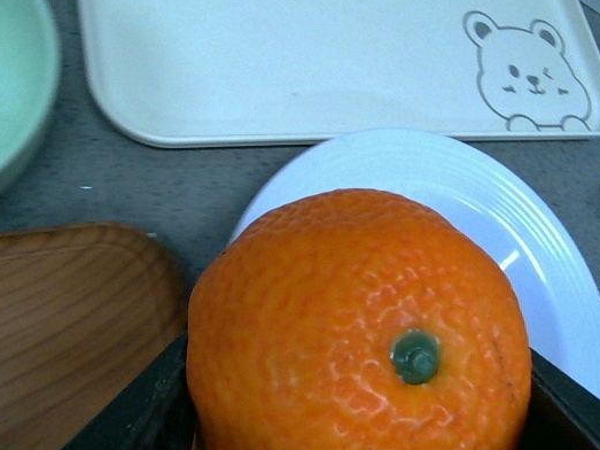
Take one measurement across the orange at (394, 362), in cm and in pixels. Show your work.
Actual size ≈ 6.2 cm
Opposite edges: (187, 362), (530, 362)
Size in the image = 530 − 187 = 343 px
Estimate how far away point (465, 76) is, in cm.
32.4
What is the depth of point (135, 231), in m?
0.20
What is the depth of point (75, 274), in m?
0.18
